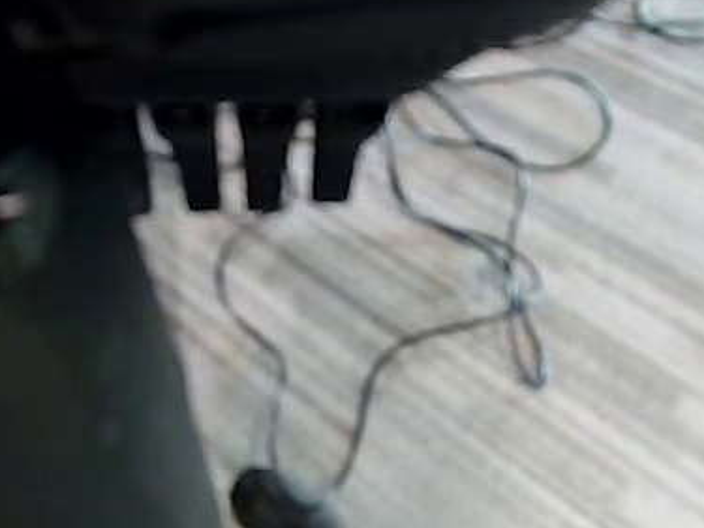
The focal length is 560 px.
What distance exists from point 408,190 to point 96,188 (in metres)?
0.58

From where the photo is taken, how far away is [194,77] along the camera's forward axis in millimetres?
62

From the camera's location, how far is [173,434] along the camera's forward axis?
101mm

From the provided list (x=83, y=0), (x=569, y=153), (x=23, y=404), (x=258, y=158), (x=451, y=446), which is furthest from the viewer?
(x=569, y=153)

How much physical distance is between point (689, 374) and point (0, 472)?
61.4cm

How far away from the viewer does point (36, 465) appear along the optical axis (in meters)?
0.08

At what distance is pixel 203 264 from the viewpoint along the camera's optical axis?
0.62 meters

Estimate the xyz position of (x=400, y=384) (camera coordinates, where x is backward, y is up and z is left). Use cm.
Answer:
(-57.8, -11.6, -4.5)

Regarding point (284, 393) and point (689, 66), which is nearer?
point (284, 393)

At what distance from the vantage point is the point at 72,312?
0.07m

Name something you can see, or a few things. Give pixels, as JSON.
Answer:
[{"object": "floor", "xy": [641, 273]}]

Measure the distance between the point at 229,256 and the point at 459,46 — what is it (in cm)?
58.2

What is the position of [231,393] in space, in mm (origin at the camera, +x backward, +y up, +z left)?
(-578, -132, 123)

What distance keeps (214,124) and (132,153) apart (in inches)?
0.63

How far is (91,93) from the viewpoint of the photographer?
6.2 cm

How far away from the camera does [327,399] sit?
0.57 metres

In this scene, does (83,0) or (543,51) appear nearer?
(83,0)

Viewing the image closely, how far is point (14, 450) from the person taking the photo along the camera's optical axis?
7.6 cm
